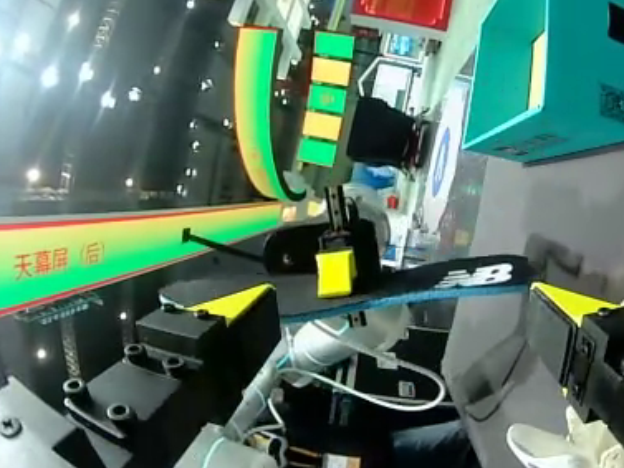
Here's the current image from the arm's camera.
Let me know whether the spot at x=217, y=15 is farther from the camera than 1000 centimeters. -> no
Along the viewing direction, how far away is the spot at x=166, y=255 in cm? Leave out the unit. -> 728
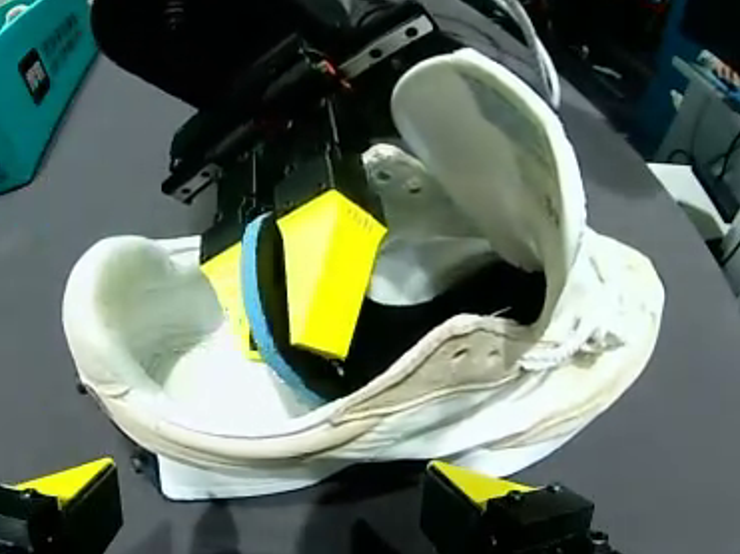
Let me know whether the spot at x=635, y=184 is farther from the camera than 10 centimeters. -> yes
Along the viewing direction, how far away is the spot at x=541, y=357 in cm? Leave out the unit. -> 12
